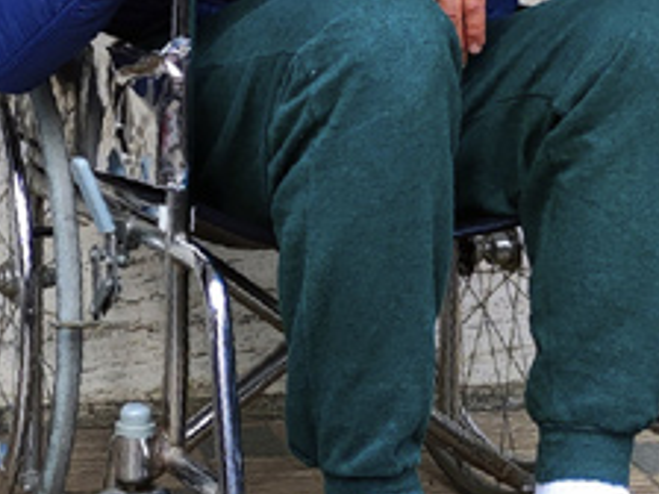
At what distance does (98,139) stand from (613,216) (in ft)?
2.18

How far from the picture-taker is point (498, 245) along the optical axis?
104 inches

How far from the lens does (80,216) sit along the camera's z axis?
334cm

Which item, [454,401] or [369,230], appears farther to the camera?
[454,401]

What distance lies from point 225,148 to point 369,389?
339 millimetres

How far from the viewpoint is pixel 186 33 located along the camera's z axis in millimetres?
2436

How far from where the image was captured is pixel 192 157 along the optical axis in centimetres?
257

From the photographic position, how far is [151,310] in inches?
140

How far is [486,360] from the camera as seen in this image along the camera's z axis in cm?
375

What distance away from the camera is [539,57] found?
249 centimetres

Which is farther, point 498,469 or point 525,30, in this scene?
point 498,469

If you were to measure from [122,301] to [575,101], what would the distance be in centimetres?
128

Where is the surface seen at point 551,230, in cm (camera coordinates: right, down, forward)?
(23, -2, 242)

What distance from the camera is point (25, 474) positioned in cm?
286

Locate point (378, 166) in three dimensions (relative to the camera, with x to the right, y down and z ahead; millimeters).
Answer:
(47, -79, 2294)

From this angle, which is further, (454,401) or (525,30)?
(454,401)

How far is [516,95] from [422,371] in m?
0.33

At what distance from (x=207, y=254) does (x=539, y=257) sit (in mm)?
344

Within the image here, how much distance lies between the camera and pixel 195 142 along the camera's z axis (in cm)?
258

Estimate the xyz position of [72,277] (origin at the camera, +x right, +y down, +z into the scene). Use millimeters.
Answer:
(-287, 34, 2639)

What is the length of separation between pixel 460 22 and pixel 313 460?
0.49 metres
